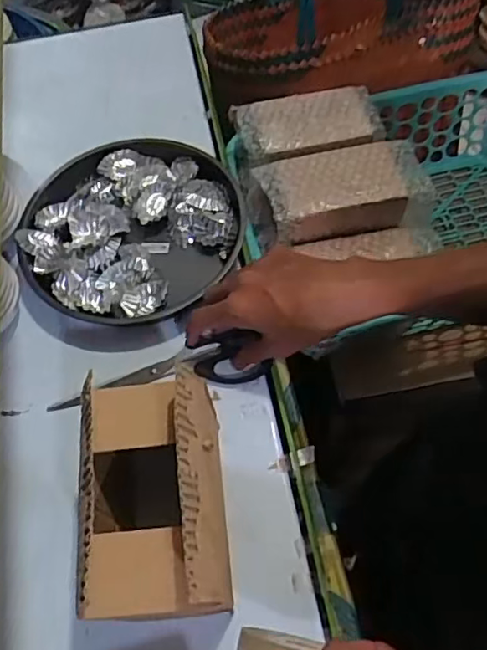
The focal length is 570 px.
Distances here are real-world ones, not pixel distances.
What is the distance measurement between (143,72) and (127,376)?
41.0cm

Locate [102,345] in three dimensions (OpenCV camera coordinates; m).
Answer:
(-0.130, 0.019, 0.524)

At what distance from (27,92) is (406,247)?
49.2 cm

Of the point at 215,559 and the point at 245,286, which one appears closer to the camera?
the point at 215,559

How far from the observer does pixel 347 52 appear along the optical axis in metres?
0.706

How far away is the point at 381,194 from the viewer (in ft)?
1.954

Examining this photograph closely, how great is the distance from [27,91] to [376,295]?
20.57 inches

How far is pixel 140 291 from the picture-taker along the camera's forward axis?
0.528 m

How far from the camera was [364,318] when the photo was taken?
1.383 ft

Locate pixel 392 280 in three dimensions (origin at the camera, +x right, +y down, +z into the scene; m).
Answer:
(0.112, -0.034, 0.423)

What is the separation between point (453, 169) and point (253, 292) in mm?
570

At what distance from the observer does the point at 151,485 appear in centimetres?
45.1

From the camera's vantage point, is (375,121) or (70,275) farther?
(375,121)

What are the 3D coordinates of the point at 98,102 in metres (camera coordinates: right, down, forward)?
(-0.176, -0.271, 0.676)

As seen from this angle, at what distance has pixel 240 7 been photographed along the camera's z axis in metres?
0.803

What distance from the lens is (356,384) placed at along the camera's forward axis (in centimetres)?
71.2

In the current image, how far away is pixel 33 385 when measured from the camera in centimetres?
51.0

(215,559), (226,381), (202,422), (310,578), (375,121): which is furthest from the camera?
(375,121)

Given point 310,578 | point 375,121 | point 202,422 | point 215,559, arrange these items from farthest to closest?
point 375,121
point 310,578
point 202,422
point 215,559

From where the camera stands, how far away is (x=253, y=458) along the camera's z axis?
464mm

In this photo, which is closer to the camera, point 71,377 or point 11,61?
point 71,377

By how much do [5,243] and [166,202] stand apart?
6.50 inches

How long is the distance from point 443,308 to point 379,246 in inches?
7.25
